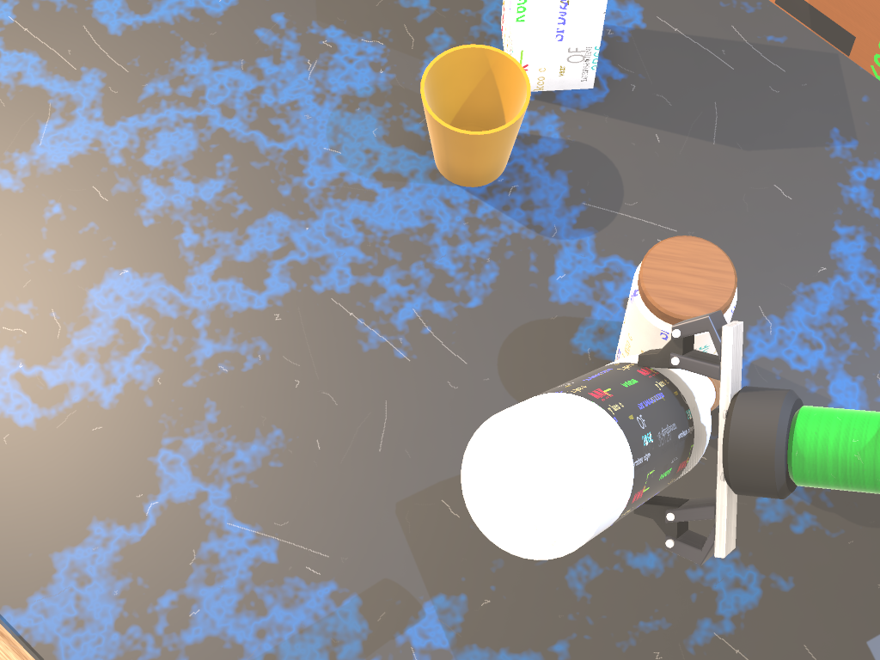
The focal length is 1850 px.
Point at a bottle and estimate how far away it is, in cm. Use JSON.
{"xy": [584, 455], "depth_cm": 88.1}
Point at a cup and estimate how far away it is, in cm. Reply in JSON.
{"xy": [473, 104], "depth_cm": 153.4}
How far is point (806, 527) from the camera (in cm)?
139.4
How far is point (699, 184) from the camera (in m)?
1.538
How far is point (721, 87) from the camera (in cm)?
158.6
